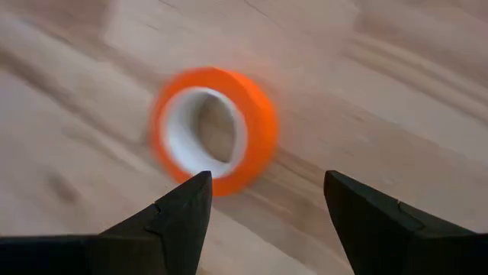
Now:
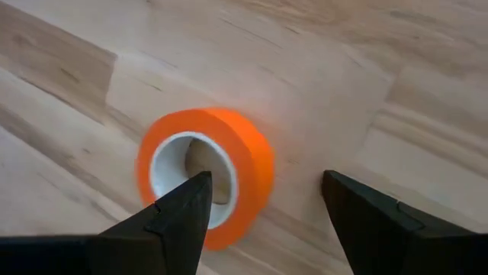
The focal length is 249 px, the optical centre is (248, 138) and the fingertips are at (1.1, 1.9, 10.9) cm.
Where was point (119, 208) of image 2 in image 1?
[123, 147]
